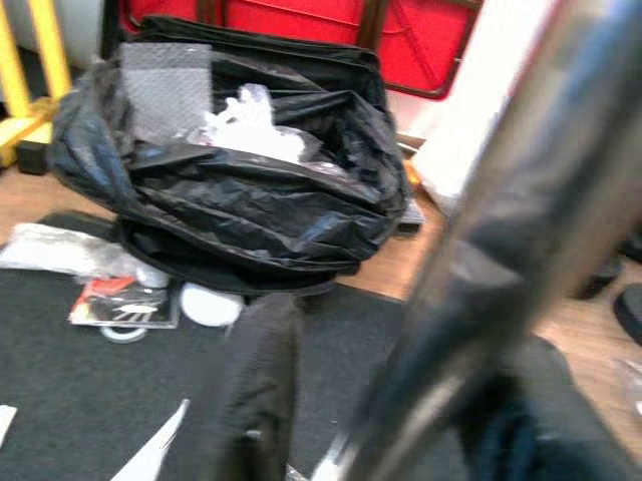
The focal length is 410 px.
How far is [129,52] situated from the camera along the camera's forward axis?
0.58 m

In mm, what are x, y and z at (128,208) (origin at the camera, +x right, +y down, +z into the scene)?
(-242, -34, 509)

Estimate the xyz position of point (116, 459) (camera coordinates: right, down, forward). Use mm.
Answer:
(-222, 242, 439)

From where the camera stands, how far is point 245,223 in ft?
1.86

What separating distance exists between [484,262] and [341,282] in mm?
673

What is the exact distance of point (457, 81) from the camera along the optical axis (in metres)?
1.06

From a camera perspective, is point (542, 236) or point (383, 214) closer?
point (542, 236)

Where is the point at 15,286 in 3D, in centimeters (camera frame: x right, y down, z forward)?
(-44.7, 7.3, 59.2)

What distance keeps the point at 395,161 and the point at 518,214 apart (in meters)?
0.57

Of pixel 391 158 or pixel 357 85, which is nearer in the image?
pixel 391 158

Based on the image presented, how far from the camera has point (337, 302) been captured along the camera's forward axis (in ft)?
2.25

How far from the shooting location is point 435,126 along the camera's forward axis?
117.8 centimetres

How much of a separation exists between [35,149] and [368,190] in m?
0.70

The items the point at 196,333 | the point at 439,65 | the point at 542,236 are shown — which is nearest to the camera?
the point at 542,236

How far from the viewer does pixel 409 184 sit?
614 millimetres

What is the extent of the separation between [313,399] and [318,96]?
489 millimetres

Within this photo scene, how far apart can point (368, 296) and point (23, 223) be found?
58.4 centimetres

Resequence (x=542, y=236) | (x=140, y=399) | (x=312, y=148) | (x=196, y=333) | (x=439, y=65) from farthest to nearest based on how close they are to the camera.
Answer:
(x=439, y=65), (x=312, y=148), (x=196, y=333), (x=140, y=399), (x=542, y=236)

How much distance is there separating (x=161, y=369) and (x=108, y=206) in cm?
22.5

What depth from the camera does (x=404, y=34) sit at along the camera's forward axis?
98.6 cm

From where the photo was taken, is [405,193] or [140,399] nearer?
[140,399]

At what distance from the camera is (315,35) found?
1.00 metres

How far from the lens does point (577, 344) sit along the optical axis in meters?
0.73
